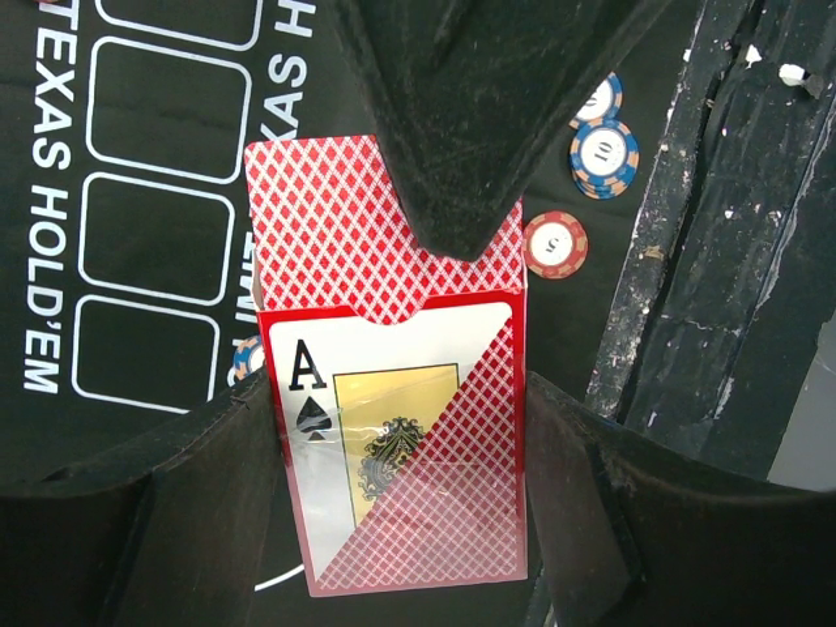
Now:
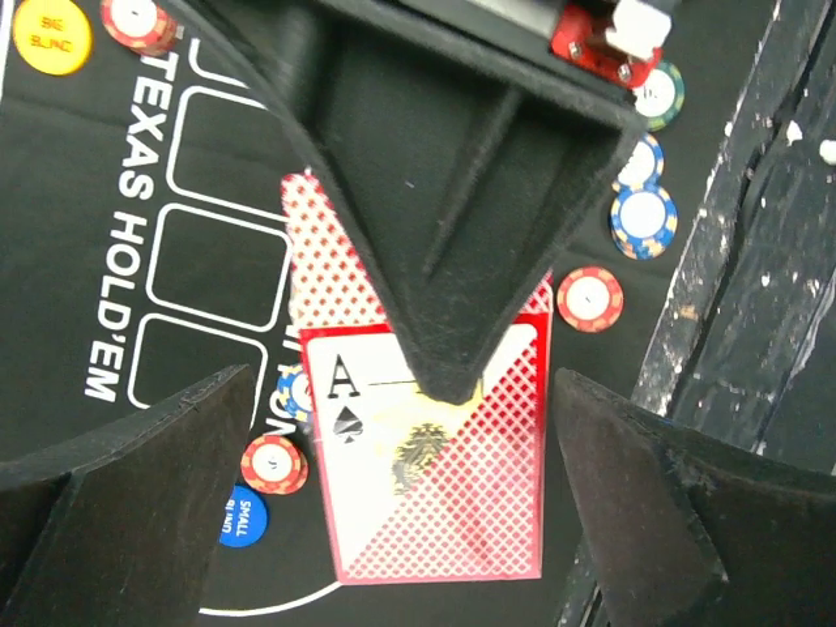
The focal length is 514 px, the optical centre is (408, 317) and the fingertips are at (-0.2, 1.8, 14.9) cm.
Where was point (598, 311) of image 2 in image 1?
[563, 256]
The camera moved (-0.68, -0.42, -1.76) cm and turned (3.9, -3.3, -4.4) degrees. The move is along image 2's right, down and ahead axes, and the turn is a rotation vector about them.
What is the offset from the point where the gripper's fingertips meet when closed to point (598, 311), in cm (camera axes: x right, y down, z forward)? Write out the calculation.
Match in image 1: (563, 256)
Lens distortion: small
With the camera's turn undone = (563, 256) rotated by (-3.9, 3.3, 4.4) degrees = (598, 304)
Disparity in y = 304 - 311 = -7 px, too small to triangulate
Depth ≈ 33.6 cm
Right of the camera = (x - centre x) * depth / focal length = (598 - 408) * 33.6 / 514 = 12.4 cm
Down from the camera = (y - centre y) * depth / focal length = (311 - 317) * 33.6 / 514 = -0.4 cm
From the fingertips = (right, down, depth) - fingertips = (12.4, -0.4, 33.6) - (-0.2, 1.8, 14.9) = (12.6, -2.2, 18.7) cm
Between the fingers? no
